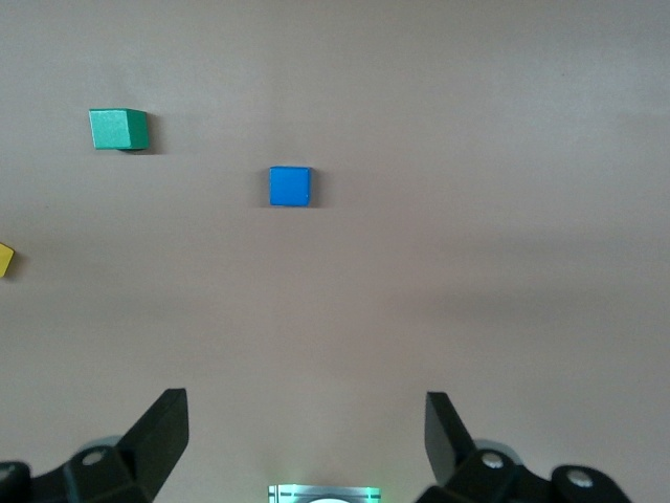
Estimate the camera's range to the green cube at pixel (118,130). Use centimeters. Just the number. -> 50.8
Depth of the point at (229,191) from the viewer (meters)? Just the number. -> 0.576
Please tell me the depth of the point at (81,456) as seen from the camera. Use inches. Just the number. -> 4.2
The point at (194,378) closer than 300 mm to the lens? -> No.
